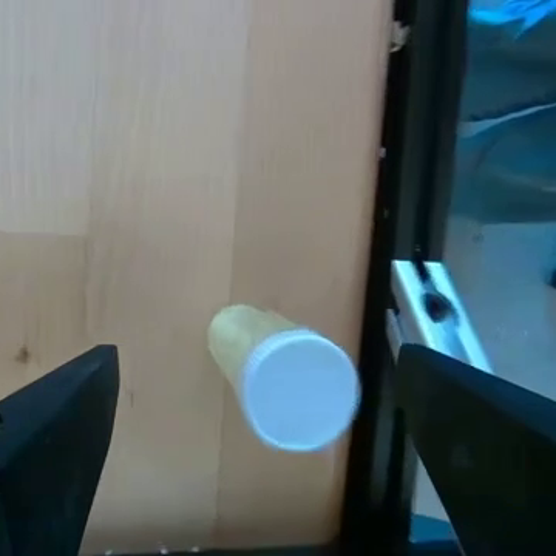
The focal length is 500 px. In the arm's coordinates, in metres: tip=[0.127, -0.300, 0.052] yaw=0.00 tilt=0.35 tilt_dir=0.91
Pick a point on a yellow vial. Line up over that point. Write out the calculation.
Yellow vial: pixel (281, 372)
Going straight down, the gripper lands at: (254, 370)
Error right in the image ≈ 0.006 m
Error up in the image ≈ -0.001 m
Image right, in the arm's axes = (cos(yaw), sin(yaw)) = (cos(0.00), sin(0.00)) = (1.000, 0.000)
Image up, in the arm's axes = (-sin(yaw), cos(yaw)) = (0.000, 1.000)
Move = error right × image right + error up × image up = 0.006 × (1.000, 0.000) + (-0.001) × (0.000, 1.000) = (0.006, -0.001) m
Goal = tip + move = (0.127, -0.300) + (0.006, -0.001) = (0.133, -0.301) m
Length of the move = √(0.006² + (-0.001)²) = 0.006 m
Already lined up (within 0.02 m)? 0.006 < 0.02, so yes
